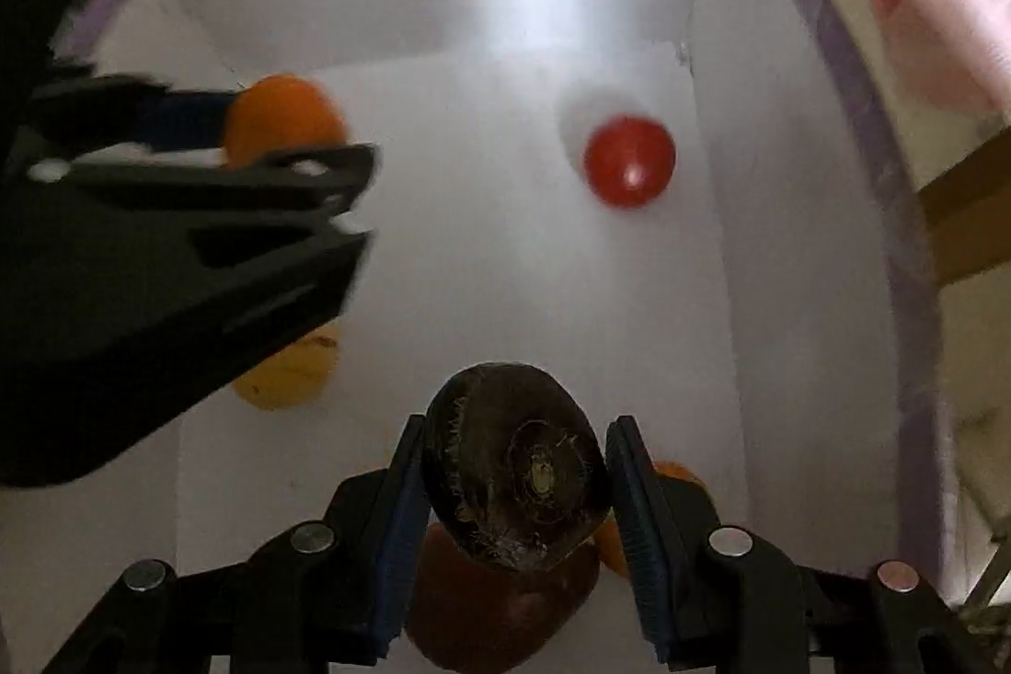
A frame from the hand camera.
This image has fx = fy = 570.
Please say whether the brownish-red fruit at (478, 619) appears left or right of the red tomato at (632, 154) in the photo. left
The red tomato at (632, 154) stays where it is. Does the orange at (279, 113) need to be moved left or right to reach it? right
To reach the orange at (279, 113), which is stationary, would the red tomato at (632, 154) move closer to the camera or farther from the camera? closer
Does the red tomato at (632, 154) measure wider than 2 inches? no
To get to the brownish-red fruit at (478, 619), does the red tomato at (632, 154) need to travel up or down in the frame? down
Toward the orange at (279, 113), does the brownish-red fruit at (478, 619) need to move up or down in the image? up
